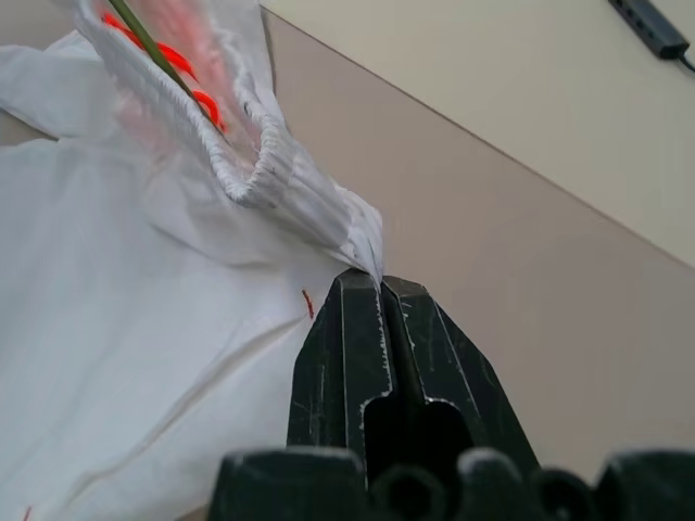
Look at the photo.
From the viewpoint of this photo, point (88, 253) is 223 mm away.
The distance between the camera and point (431, 139) comes out to 308 mm.
The 3D distance between point (300, 218) and point (97, 385) comes to 160 mm.
The range from the camera to point (86, 164) is 244 mm.
The camera sees point (177, 293) at a depth of 211 mm.
The distance of point (277, 48) from point (431, 139) is about 151 mm.
A straight line from point (88, 253) to point (86, 164) would be 57 mm long.
Measured from the camera, point (277, 48) is 349 mm away.
